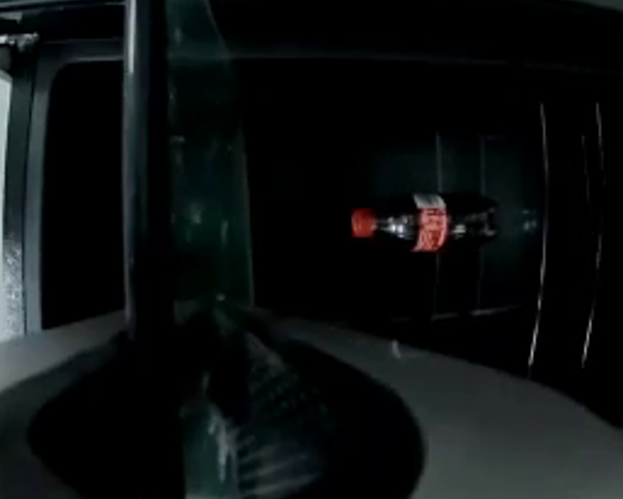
| depth at the point at <515, 168> | 57 centimeters. |
| depth at the point at <384, 226> | 38 centimeters. |
| depth at the point at <486, 216> | 40 centimeters. |
| depth at the point at <39, 153> | 18 centimeters. |
| depth at the point at <493, 197> | 57 centimeters. |
| depth at the point at <510, 192> | 58 centimeters. |
| the point at <42, 272> distance from lens | 20 centimeters. |
| real distance the point at <486, 216> to the point at <42, 272> | 41 centimeters. |
